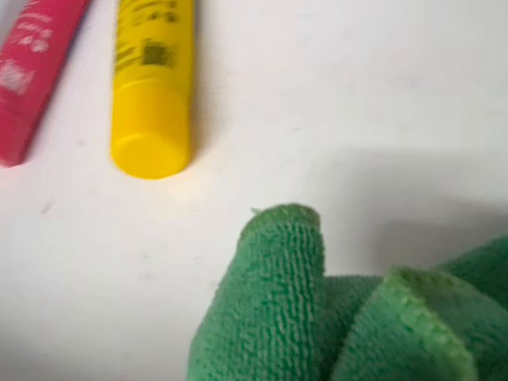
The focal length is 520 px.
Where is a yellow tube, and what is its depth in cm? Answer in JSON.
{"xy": [156, 8], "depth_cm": 19.7}
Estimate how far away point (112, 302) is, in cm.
19.0
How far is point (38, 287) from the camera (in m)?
0.21
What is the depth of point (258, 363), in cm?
7.2
